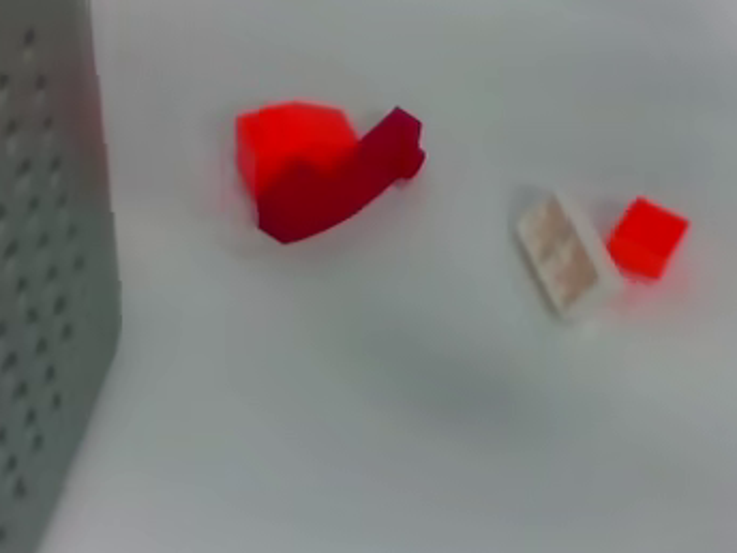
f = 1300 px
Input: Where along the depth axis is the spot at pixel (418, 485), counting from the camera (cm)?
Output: 30.3 cm
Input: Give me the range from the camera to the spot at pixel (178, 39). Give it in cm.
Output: 38.8 cm
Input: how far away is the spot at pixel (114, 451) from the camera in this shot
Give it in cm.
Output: 30.5 cm
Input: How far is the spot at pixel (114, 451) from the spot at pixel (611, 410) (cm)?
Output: 12.0 cm
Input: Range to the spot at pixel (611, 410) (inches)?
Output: 12.5 in
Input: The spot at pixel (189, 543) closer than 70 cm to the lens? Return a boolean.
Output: true
